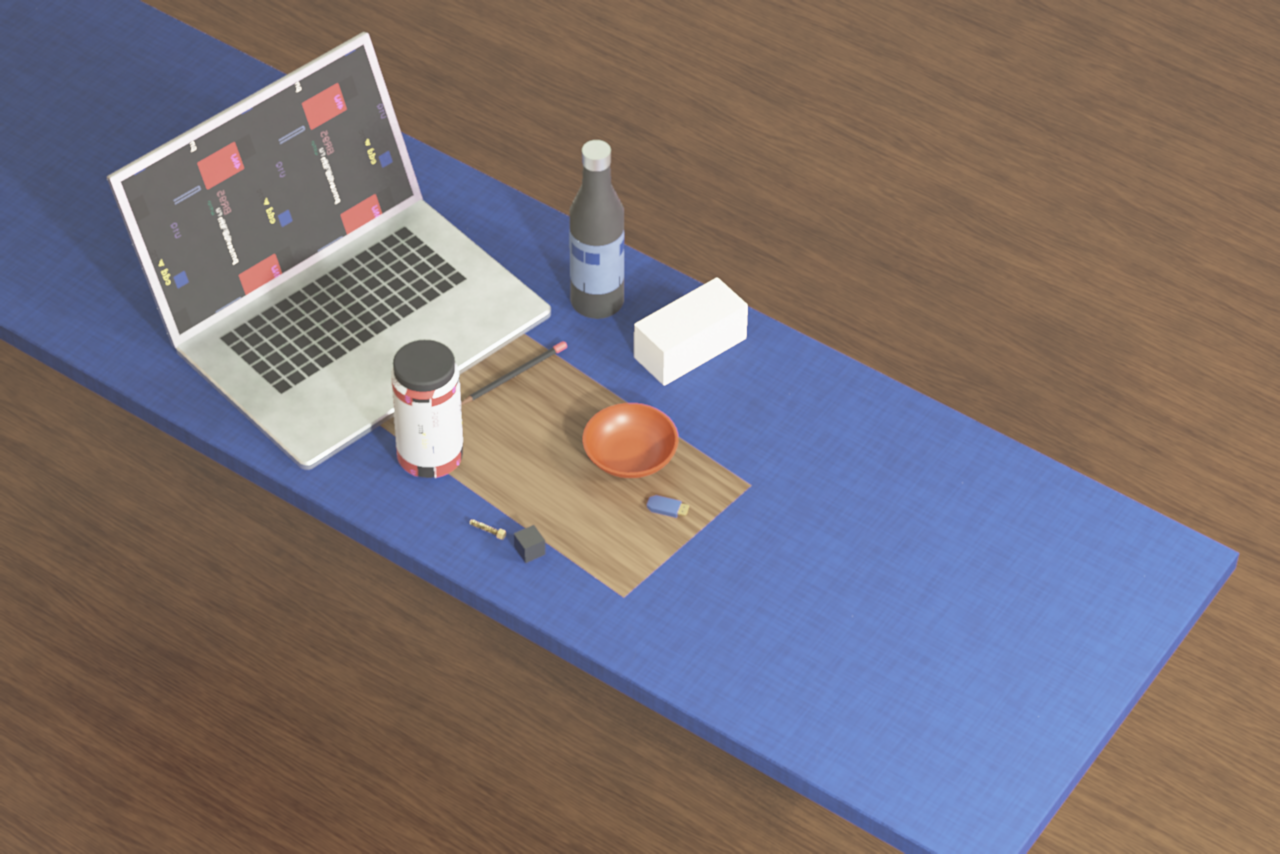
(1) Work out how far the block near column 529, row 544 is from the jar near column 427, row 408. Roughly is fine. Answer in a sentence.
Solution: The straight-line distance between the block near column 529, row 544 and the jar near column 427, row 408 is 0.2 metres.
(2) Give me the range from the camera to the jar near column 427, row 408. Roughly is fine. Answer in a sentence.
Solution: The camera sees the jar near column 427, row 408 at a depth of 3.2 metres.
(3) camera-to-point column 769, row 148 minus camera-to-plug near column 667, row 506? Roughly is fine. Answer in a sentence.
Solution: The depth gap between the plug near column 667, row 506 and the farther point column 769, row 148 is 1.2 metres.
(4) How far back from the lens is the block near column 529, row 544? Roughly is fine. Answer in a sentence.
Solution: The range from the camera to the block near column 529, row 544 is 3.2 metres.
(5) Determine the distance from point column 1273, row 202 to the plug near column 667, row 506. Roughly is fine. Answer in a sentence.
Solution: The Euclidean distance from point column 1273, row 202 to the plug near column 667, row 506 measures 1.5 metres.
